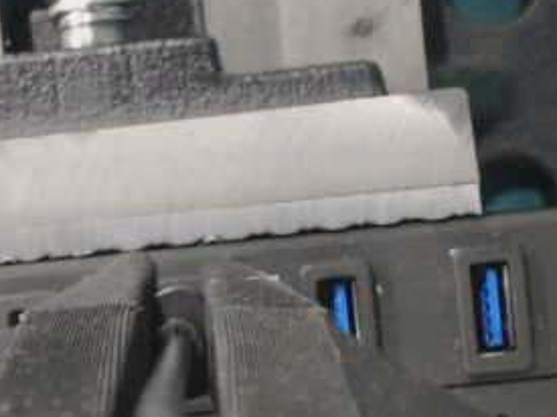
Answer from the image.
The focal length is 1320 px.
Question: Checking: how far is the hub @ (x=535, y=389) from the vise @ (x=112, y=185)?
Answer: Approx. 6.5 centimetres.

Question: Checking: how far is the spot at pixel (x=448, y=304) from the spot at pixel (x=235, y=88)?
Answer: Approx. 4.3 centimetres.

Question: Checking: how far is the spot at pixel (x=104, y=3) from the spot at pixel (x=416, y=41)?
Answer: Approx. 5.0 centimetres.

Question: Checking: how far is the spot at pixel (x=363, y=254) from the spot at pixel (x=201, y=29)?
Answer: Approx. 5.0 centimetres.

